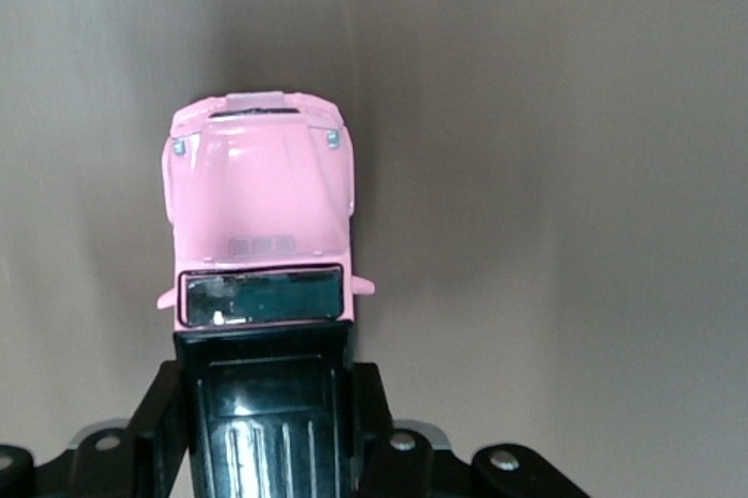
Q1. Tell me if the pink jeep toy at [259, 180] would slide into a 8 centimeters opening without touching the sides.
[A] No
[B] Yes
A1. B

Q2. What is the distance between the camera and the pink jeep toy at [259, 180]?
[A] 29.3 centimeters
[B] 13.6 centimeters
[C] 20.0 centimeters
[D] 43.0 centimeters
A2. B

